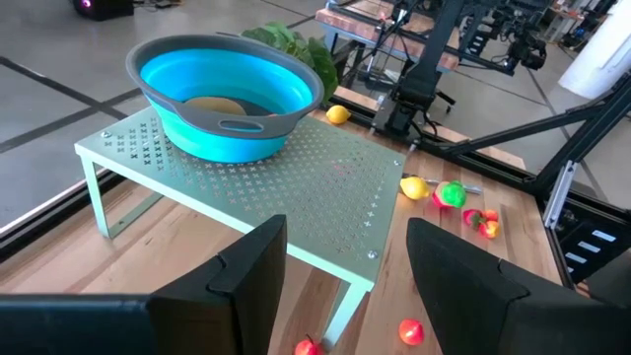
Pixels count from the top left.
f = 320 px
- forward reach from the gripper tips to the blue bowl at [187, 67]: 31.3 centimetres
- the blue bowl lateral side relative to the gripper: left
